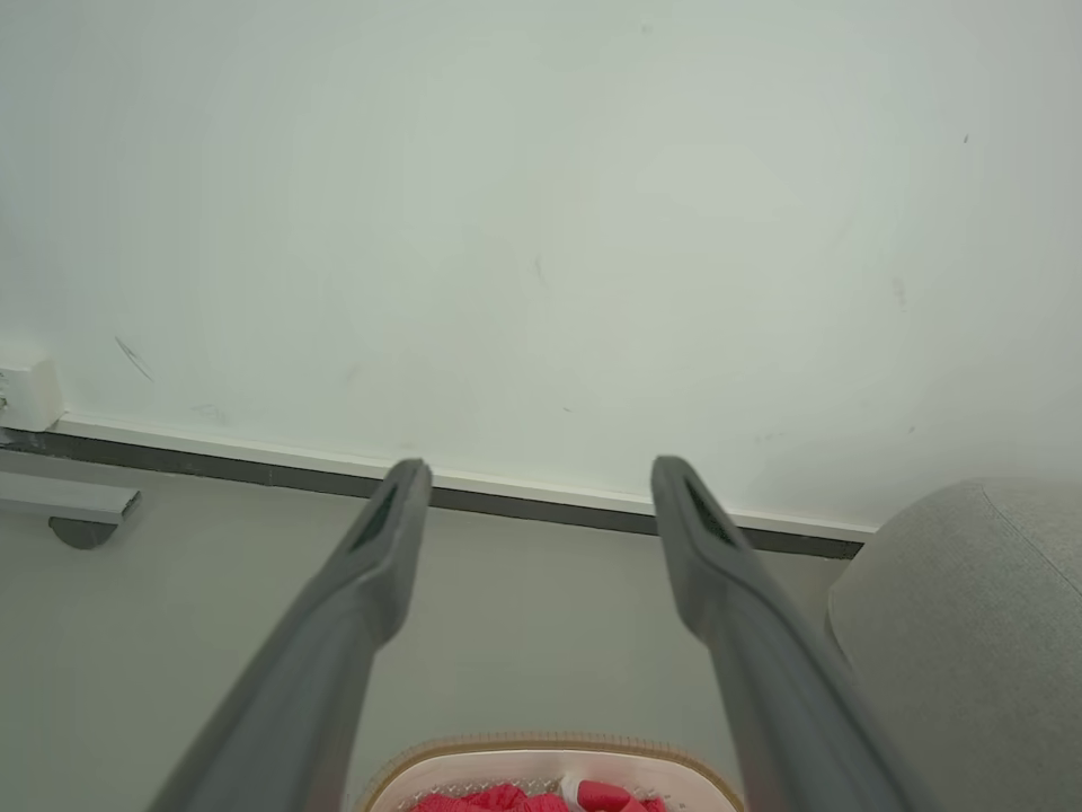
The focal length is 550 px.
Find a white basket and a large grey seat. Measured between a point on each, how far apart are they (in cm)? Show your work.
White basket: pixel (464, 765), depth ≈ 41.4 cm
Large grey seat: pixel (1040, 601), depth ≈ 43.1 cm
Gap in the image plane ≈ 48.0 cm
Depth gap = 43.1 - 41.4 = 1.7 cm
Distance = sqrt(gap in the image plane^2 + depth gap^2) = sqrt(48.0^2 + 1.7^2) = 48.0 cm
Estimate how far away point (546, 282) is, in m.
0.64
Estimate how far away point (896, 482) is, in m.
0.82
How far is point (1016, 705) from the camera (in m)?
0.42
